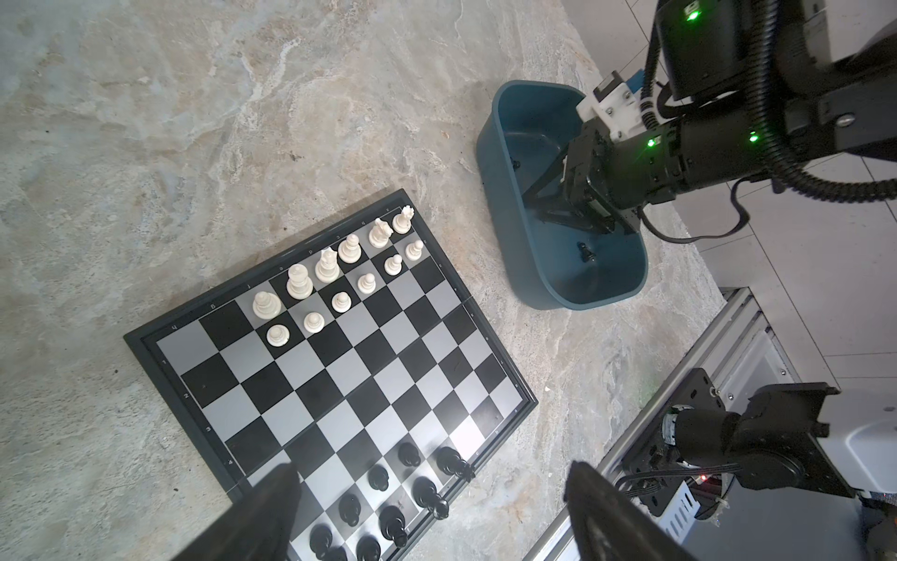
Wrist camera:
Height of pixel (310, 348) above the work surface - 21 mm
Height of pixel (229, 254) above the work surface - 0 mm
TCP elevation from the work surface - 204 mm
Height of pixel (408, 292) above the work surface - 21 mm
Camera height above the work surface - 301 mm
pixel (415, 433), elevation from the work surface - 21 mm
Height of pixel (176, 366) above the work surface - 20 mm
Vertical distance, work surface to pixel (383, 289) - 21 mm
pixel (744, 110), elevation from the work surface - 207 mm
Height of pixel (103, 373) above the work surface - 0 mm
